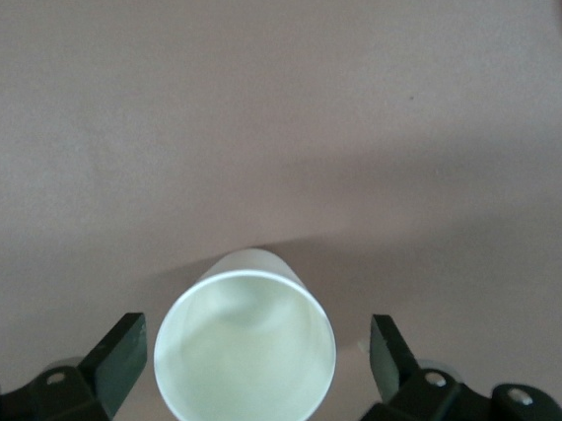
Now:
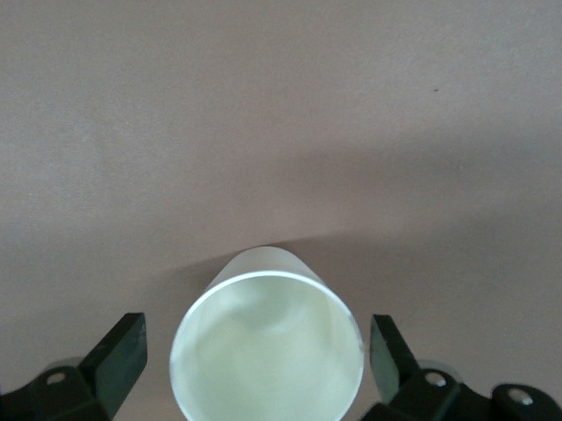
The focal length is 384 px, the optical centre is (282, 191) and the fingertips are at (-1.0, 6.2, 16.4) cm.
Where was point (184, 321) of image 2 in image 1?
[167, 320]
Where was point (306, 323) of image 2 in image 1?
[286, 322]
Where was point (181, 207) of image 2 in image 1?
[170, 212]
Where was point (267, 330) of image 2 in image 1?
[251, 329]
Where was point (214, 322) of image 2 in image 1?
[201, 322]
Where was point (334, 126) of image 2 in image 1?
[315, 133]
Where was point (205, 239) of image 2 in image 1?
[193, 242]
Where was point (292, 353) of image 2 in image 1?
[273, 350]
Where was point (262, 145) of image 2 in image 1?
[246, 152]
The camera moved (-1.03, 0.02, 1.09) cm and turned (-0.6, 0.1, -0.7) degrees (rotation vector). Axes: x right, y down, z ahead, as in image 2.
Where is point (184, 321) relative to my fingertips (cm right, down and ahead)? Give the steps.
Same point in image 1: (167, 320)
Lens distortion: small
With the camera's turn undone = (167, 320) rotated by (0.6, -0.1, 0.7) degrees = (165, 314)
Shift in x = 165 - 184 = -19 px
Pixels from centre = 165 - 282 = -117 px
Depth = (focal length * move right - pixels from centre * move ahead) / shift = (384 * (-1.03) - (-117) * 1.09) / (-19) = (-395.52 - (-127.53)) / (-19) = -267.99 / (-19) = 14.1 cm
Right of the camera = (x - centre x) * depth / focal length = (184 - 282) * 14.1 / 384 = -3.6 cm
Down from the camera = (y - centre y) * depth / focal length = (321 - 191) * 14.1 / 384 = 4.8 cm
From the fingertips = (right, down, depth) - fingertips = (-3.6, 4.8, 14.1) - (-1.0, 6.2, 16.4) = (-2.6, -1.4, -2.3) cm
If I closed now, would that point be between the fingertips? maybe
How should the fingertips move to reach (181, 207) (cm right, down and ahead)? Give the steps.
Same point in image 1: (170, 212)
Lens distortion: small
With the camera's turn undone = (170, 212) rotated by (0.6, -0.1, 0.7) degrees = (169, 207)
Shift in x = 169 - 181 = -12 px
Pixels from centre = 169 - 282 = -113 px
Depth = (focal length * move right - pixels from centre * move ahead) / shift = (384 * (-1.03) - (-113) * 1.09) / (-12) = (-395.52 - (-123.17)) / (-12) = -272.35 / (-12) = 22.7 cm
Right of the camera = (x - centre x) * depth / focal length = (181 - 282) * 22.7 / 384 = -6.0 cm
Down from the camera = (y - centre y) * depth / focal length = (207 - 191) * 22.7 / 384 = 0.9 cm
From the fingertips = (right, down, depth) - fingertips = (-6.0, 0.9, 22.7) - (-1.0, 6.2, 16.4) = (-5.0, -5.3, 6.3) cm
If I closed now, would that point be between the fingertips? no
